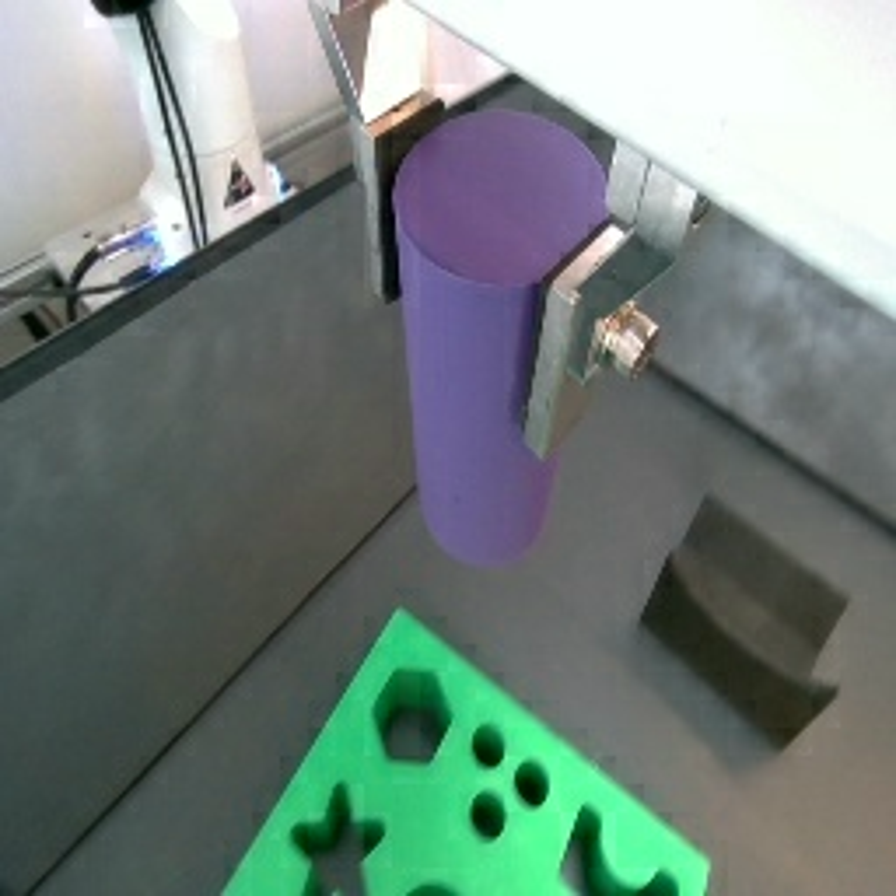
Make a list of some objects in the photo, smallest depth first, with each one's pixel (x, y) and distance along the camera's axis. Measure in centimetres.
- green shape sorting board: [446, 785]; 34.0 cm
- dark gray curved block: [729, 603]; 45.7 cm

